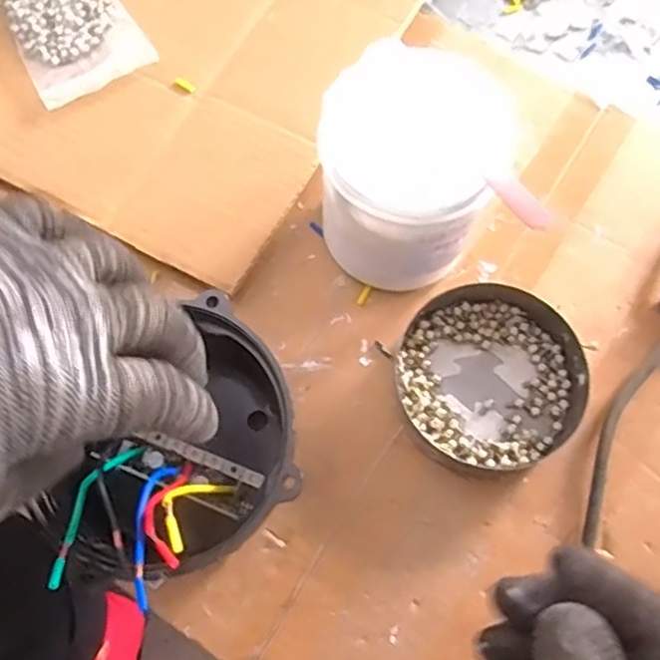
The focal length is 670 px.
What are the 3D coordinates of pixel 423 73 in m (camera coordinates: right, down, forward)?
(0.048, -0.131, 0.342)

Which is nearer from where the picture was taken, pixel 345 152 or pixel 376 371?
pixel 345 152

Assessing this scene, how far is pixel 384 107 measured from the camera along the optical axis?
339 millimetres

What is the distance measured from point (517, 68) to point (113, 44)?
28.7 centimetres

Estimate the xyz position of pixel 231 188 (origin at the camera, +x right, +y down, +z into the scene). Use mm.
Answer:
(-63, -91, 433)

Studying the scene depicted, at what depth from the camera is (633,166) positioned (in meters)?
0.450

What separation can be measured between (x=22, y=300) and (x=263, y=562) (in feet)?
0.692

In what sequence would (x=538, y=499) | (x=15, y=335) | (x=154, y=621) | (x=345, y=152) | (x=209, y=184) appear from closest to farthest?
1. (x=15, y=335)
2. (x=345, y=152)
3. (x=538, y=499)
4. (x=209, y=184)
5. (x=154, y=621)

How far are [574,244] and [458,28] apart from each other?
194 millimetres

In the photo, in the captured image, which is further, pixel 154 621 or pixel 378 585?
pixel 154 621

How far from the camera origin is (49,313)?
0.708 feet

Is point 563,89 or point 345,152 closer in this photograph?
point 345,152

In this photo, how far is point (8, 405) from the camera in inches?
7.81

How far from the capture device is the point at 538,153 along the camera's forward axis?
0.455 metres

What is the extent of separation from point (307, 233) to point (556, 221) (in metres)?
0.163

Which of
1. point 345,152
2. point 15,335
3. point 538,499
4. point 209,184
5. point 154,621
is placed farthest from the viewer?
point 154,621

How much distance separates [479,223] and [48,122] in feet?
0.947

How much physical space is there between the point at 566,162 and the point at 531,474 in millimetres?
212

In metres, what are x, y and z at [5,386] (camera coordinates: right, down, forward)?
(-0.096, 0.017, 0.198)

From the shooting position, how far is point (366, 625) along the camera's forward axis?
0.352 meters

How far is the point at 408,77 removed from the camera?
341mm

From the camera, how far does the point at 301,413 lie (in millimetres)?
393

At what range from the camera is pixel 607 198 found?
44.1 cm
